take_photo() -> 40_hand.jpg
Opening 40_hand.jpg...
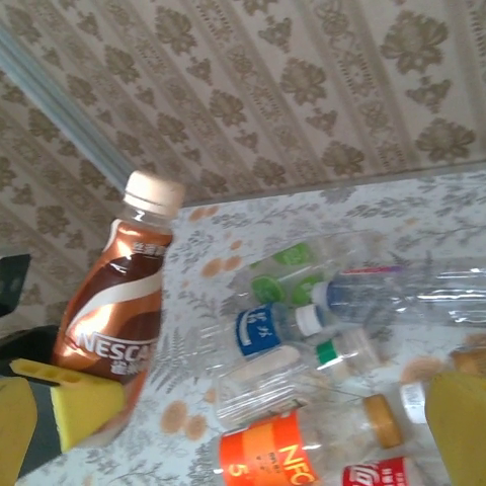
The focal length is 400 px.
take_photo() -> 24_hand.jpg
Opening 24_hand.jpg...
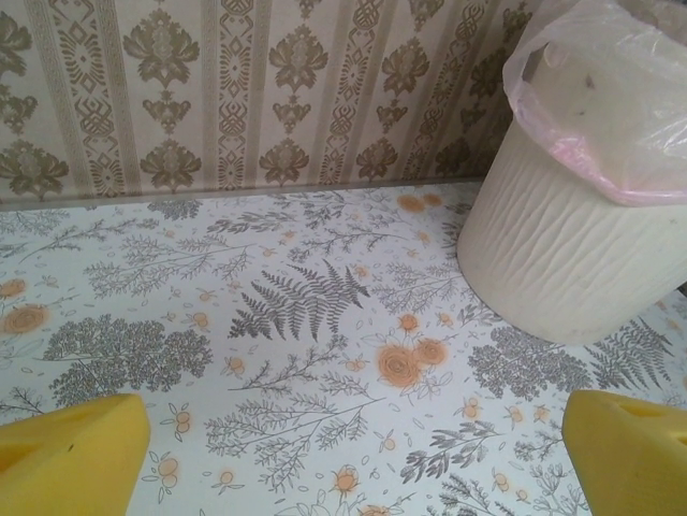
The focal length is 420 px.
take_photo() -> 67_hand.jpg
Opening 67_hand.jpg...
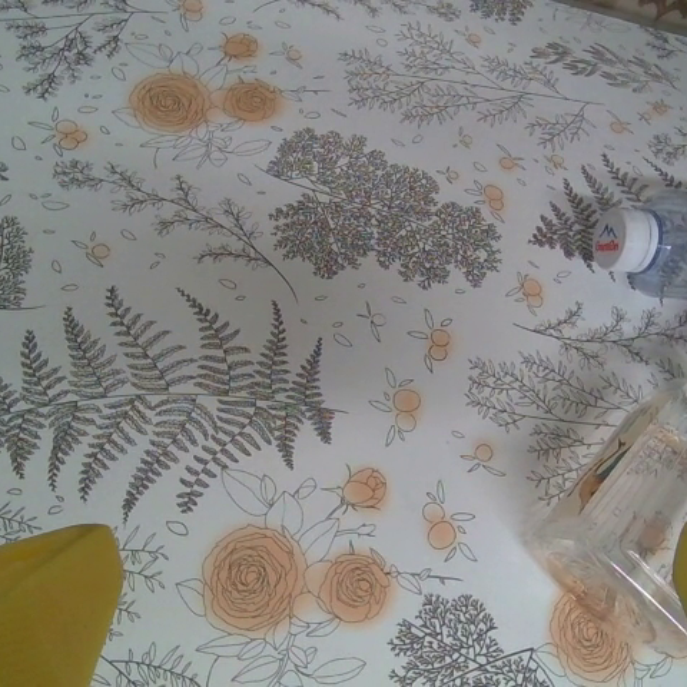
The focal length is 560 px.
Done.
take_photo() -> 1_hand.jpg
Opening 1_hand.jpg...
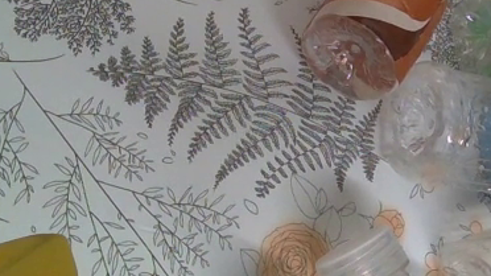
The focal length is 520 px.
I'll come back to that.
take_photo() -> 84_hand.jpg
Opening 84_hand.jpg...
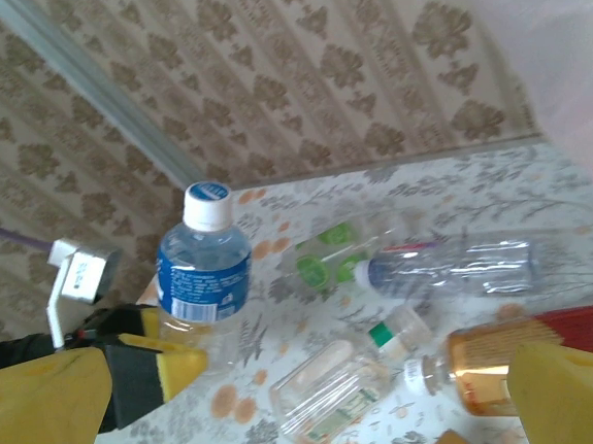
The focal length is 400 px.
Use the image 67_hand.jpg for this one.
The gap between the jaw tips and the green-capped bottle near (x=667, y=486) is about 17 cm.
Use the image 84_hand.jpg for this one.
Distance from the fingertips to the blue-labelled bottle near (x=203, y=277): 18 cm.
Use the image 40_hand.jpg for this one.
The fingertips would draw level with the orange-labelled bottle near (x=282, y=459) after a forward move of 14 cm.
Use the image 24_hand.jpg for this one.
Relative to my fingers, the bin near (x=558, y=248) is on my right.
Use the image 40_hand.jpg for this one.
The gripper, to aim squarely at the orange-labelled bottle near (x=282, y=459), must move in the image down.
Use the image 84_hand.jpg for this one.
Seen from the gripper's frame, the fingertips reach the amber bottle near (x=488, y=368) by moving 13 cm to the right, 15 cm down and 14 cm forward.
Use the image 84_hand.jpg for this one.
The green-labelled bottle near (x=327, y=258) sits 38 cm from the gripper's fingertips.
